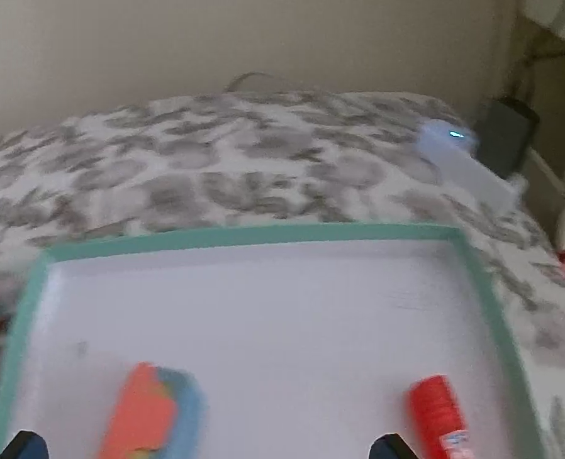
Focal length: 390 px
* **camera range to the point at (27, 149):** 39.4 centimetres
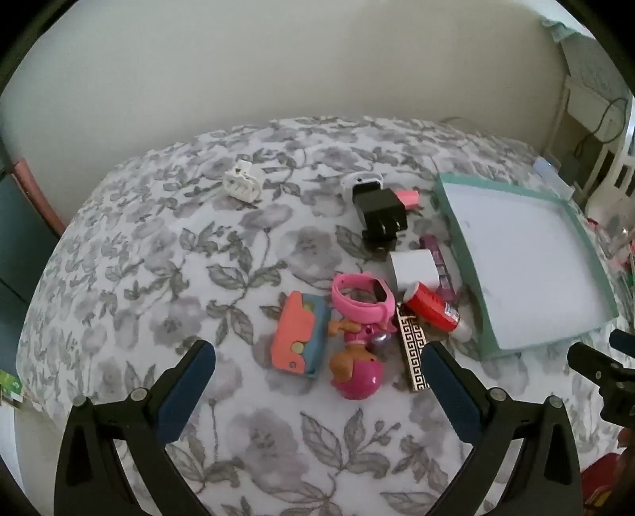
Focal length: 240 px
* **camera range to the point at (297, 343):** 19.6 centimetres
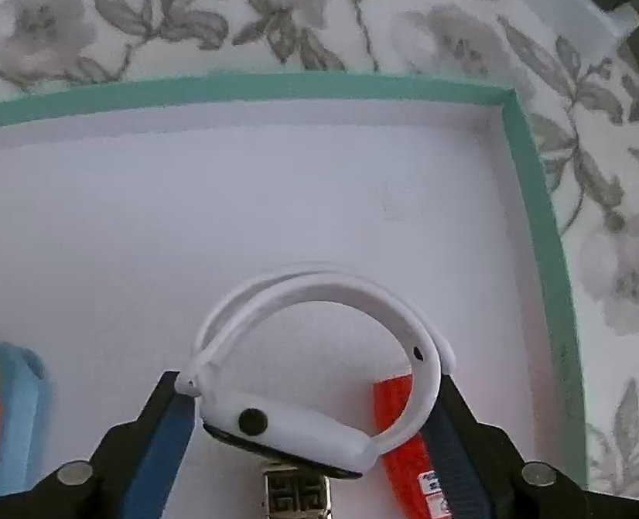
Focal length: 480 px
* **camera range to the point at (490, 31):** 22.0 centimetres
